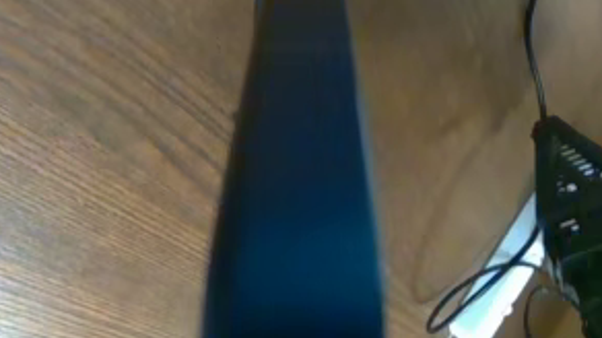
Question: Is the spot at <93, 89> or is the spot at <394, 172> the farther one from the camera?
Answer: The spot at <394, 172>.

